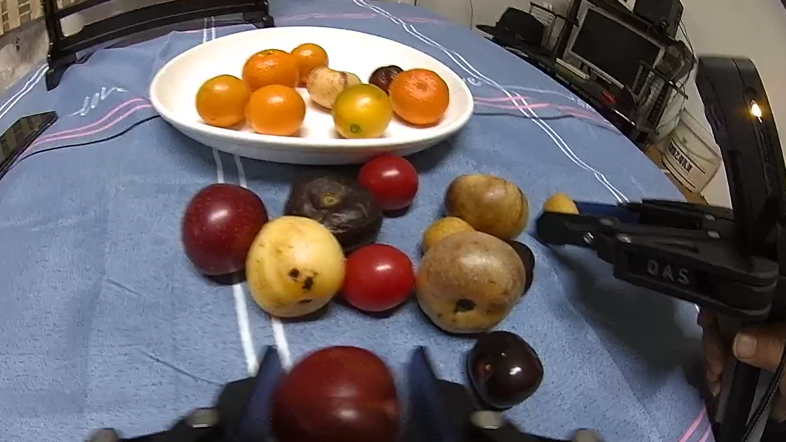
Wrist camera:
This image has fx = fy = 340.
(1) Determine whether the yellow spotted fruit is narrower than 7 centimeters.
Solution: Yes.
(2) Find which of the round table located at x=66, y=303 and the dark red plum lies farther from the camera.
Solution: Looks like the round table.
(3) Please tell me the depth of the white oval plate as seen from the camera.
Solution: Approximately 21.7 centimeters.
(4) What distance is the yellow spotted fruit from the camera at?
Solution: That's 11.6 centimeters.
